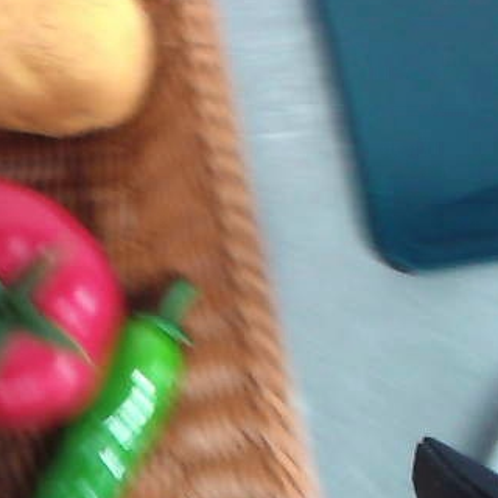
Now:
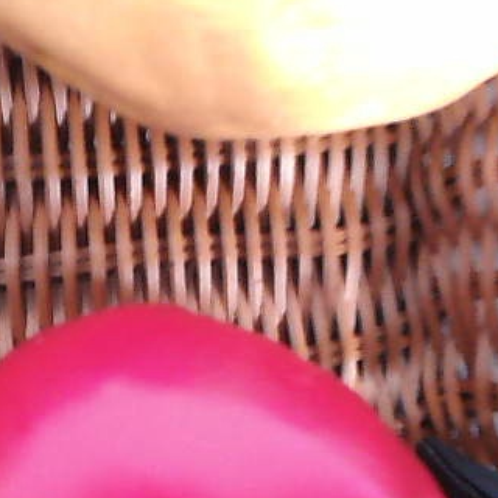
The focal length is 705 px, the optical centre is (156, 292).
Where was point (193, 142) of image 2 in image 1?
[19, 146]
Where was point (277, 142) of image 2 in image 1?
[61, 145]
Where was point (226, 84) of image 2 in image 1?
[8, 95]
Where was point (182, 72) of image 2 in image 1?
out of view
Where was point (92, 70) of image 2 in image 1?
out of view
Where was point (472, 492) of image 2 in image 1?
on the gripper
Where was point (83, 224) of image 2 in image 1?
out of view
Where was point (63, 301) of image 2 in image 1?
out of view
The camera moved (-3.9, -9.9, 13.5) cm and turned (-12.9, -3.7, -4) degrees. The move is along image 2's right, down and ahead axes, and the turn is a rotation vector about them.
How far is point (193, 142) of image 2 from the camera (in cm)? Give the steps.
Match in image 1: (19, 146)
Lens distortion: small
Without the rotation = (19, 146) rotated by (12.9, 3.7, 4) degrees = (74, -37)
Shift in y = -37 − 142 = -179 px
Pixels from centre = -37 − 292 = -329 px
Depth = (focal length × move down − pixels from centre × move ahead) / shift = (705 × (-9.9) − (-329) × 13.5) / (-179) = (-6979.5 − (-4441.5)) / (-179) = -2538 / (-179) = 14.2 cm
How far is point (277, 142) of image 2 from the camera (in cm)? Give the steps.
Match in image 1: (61, 145)
Lens distortion: small
Without the rotation = (61, 145) rotated by (12.9, 3.7, 4) degrees = (119, -36)
Shift in y = -36 − 142 = -178 px
Pixels from centre = -36 − 292 = -328 px
Depth = (focal length × move down − pixels from centre × move ahead) / shift = (705 × (-9.9) − (-328) × 13.5) / (-178) = (-6979.5 − (-4428)) / (-178) = -2551.5 / (-178) = 14.3 cm
